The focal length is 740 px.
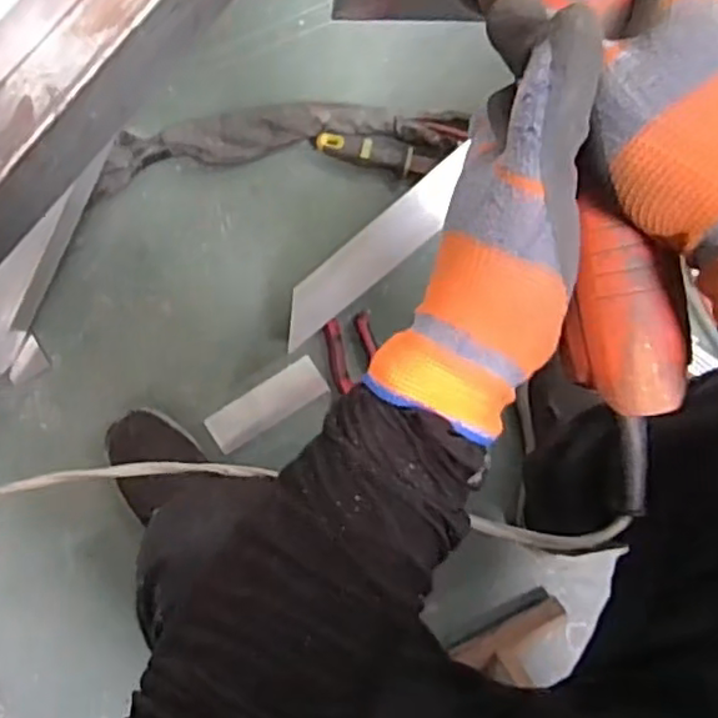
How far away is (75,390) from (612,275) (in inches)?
27.12

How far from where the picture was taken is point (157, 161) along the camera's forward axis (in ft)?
2.806

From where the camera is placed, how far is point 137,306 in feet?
2.834

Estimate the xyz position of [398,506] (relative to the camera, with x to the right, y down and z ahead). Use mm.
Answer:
(14, 63, 312)

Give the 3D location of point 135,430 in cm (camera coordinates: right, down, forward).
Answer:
(-25.7, 8.2, 80.5)

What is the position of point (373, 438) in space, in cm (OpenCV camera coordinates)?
(0.4, 3.4, 31.1)

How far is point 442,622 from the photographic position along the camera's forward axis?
0.906 m

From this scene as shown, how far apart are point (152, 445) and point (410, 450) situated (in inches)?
22.41

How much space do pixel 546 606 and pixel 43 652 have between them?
59.1cm

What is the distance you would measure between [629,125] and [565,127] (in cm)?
2.4

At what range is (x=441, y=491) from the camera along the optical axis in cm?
32.4

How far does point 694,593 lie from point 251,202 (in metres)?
0.623

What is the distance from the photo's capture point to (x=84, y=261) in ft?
2.811

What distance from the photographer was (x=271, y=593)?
0.307 metres

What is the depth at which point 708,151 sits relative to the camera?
0.932ft

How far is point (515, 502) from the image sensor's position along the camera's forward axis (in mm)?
907

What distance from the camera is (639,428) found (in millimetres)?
361
